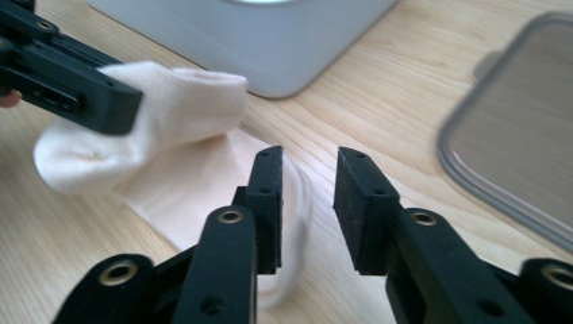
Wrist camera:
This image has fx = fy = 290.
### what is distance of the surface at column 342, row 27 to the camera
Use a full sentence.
From where the picture was taken, the surface at column 342, row 27 is about 22 centimetres away.

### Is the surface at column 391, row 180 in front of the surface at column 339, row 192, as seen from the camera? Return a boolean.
False

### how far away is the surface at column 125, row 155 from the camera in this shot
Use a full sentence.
The picture puts the surface at column 125, row 155 at a depth of 13 centimetres.

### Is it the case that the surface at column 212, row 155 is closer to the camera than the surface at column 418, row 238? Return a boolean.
False

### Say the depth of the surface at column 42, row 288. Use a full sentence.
The depth of the surface at column 42, row 288 is 15 centimetres.

